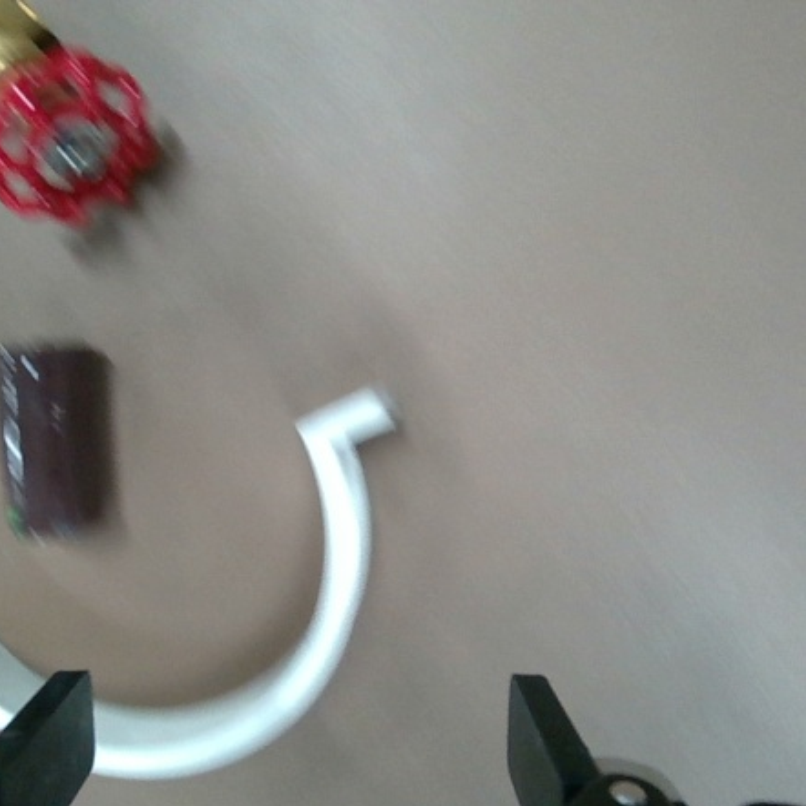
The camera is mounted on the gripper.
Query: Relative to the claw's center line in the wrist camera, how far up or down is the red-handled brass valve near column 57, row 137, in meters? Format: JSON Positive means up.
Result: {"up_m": 0.143}
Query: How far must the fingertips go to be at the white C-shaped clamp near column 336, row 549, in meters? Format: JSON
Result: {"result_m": 0.058}
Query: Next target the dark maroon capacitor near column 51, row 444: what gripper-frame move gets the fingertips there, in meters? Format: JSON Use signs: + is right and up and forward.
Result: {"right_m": -0.083, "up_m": 0.057, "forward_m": 0.064}
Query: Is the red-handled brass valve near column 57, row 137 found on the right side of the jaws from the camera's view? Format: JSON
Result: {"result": false}
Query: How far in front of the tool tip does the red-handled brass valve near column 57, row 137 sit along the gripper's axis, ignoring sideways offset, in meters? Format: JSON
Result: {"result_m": 0.039}
